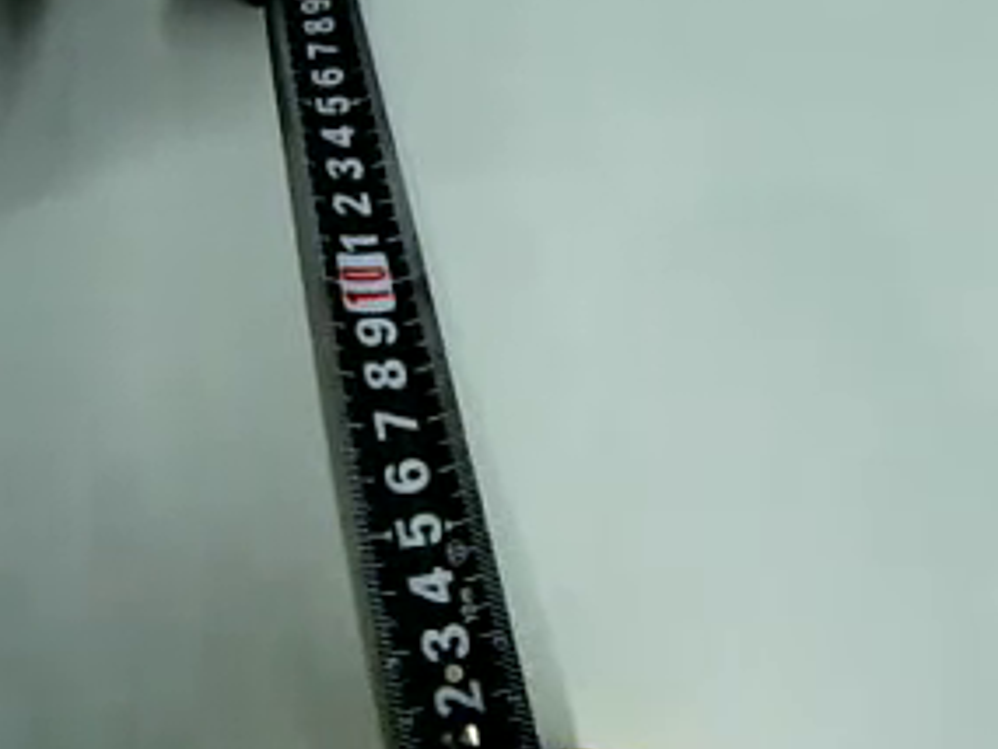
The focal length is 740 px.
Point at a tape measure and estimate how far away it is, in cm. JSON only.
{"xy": [446, 656], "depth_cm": 11.0}
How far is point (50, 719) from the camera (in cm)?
12.3
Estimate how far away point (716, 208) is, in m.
0.157
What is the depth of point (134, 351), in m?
0.148
